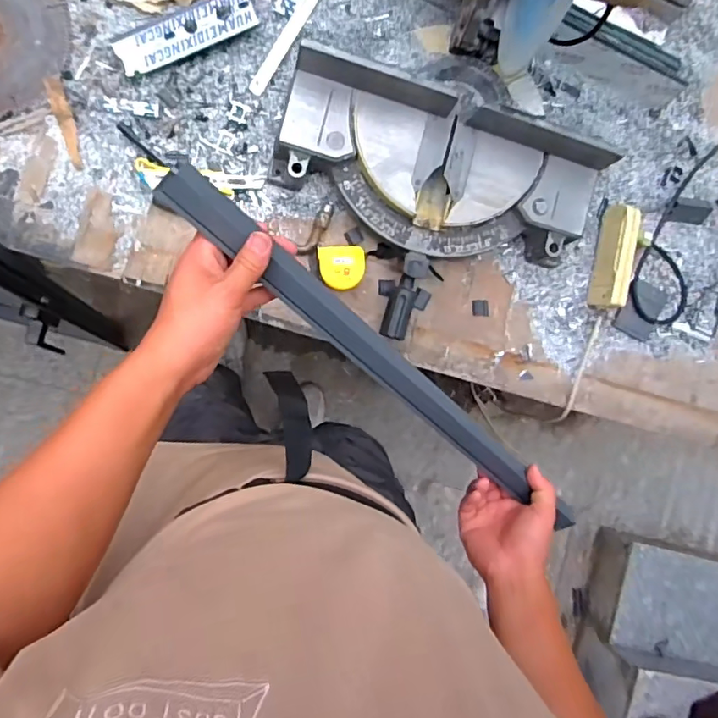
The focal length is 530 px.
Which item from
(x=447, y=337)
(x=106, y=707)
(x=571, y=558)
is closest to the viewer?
(x=106, y=707)

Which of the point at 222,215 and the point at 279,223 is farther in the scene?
the point at 279,223

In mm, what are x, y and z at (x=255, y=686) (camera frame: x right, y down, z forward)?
(-47, 147, 244)

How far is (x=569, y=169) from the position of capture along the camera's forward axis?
79.4cm

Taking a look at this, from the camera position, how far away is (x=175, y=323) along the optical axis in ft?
1.37

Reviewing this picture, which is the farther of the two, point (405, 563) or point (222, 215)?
point (222, 215)

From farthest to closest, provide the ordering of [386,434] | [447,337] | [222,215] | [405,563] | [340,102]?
[386,434]
[447,337]
[340,102]
[222,215]
[405,563]

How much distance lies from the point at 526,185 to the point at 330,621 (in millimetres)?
688

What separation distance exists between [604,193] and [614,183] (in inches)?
0.91

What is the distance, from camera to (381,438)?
5.158 ft

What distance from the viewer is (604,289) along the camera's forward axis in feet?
2.83

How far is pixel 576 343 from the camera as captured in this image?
2.916ft

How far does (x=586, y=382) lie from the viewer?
0.90 m

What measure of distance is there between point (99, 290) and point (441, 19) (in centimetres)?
106.7

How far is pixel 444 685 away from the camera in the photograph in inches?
11.54

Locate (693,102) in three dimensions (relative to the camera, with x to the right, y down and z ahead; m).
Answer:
(0.564, -0.436, 0.905)

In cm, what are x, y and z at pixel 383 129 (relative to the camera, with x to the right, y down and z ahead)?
(3.3, -32.5, 73.8)

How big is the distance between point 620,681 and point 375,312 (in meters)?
1.40

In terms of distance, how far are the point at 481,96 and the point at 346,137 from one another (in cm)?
20.8

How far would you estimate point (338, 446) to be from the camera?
0.85 metres

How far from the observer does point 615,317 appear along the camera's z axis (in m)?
0.89

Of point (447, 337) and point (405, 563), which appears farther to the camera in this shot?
point (447, 337)
